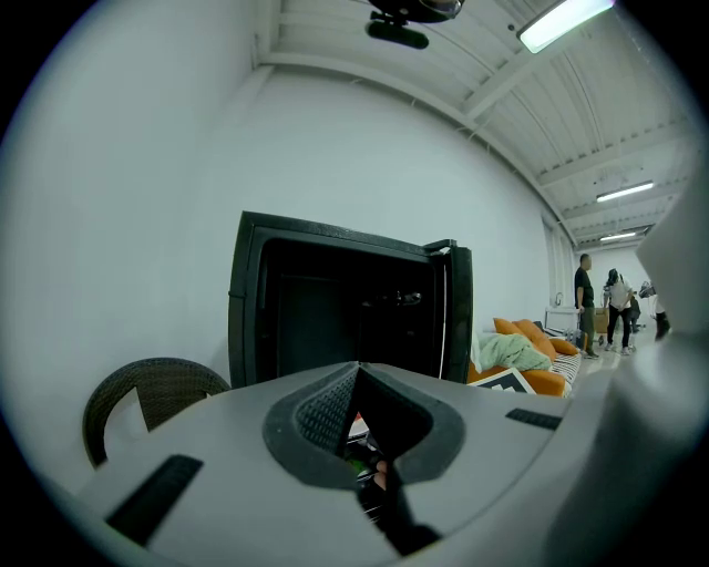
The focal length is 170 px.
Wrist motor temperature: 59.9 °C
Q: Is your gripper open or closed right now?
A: I can't tell for sure.
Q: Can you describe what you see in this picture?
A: A wide-angle view of a white-walled room shows an open, empty-looking black cabinet-like box, a dark woven chair, an orange sofa with cushions, and a few people standing in the background under ceiling lights.
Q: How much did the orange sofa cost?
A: Can't tell from a photo.
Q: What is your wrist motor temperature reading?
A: 59.9 °C
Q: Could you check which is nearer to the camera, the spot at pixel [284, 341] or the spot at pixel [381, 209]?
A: spot at pixel [284, 341]
